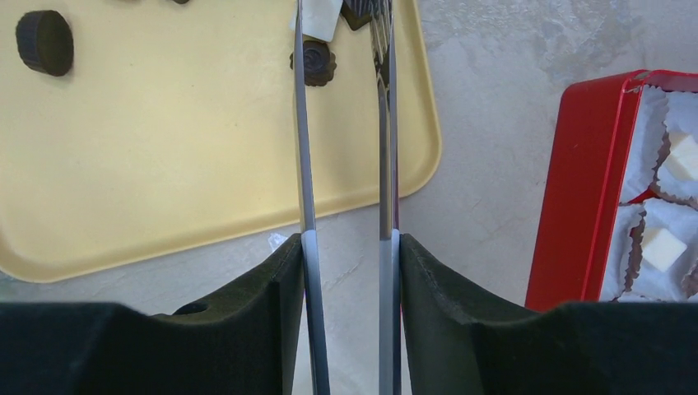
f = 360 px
the box located at (576,189) depth value	238 millimeters
camera-nearest of the surface at (338,327) and the surface at (619,183)	the surface at (619,183)
the surface at (21,168) camera depth	231 millimeters
the surface at (662,250) distance from viewpoint	268 millimeters
